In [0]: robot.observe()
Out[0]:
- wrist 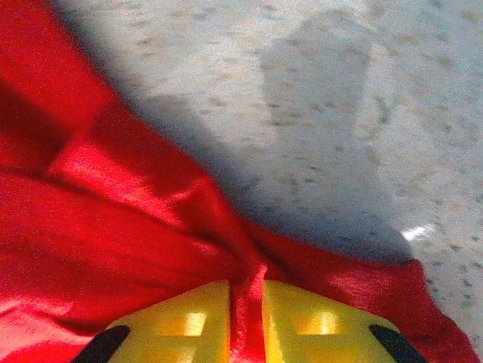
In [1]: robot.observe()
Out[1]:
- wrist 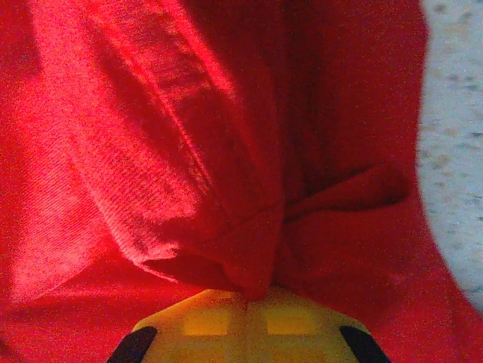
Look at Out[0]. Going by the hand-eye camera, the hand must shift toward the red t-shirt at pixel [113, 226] up.
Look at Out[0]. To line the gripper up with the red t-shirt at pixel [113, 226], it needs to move 4.1 centimetres to the left.
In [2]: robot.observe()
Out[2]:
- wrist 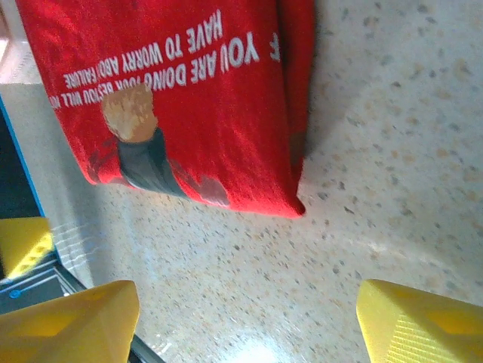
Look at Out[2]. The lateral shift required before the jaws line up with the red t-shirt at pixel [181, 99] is 2.9 centimetres to the left.
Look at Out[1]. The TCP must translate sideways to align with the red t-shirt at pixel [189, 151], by 1.6 centimetres to the left.
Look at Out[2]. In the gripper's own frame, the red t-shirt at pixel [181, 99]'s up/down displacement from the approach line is 4.8 centimetres up.
